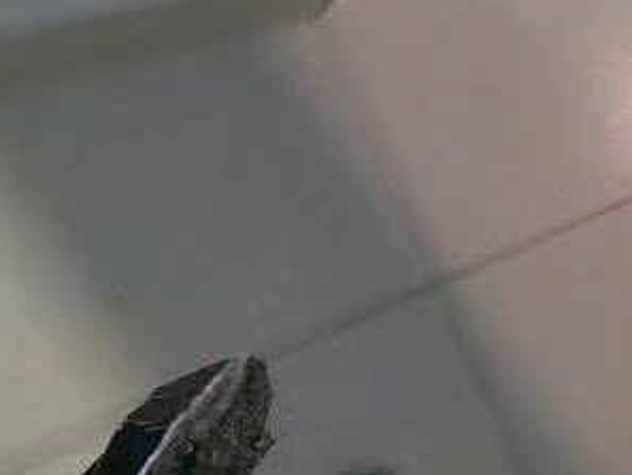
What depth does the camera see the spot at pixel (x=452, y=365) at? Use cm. Maybe 76.6 centimetres.
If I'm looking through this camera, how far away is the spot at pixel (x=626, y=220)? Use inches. I'd say 34.0 inches.
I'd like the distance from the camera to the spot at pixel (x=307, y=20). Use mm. I'd say 826 millimetres.
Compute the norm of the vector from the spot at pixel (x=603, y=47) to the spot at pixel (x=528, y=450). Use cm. I get 44.3 centimetres.
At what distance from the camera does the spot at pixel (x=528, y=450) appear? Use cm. Looks like 76.4 centimetres.
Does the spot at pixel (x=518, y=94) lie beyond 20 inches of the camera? yes
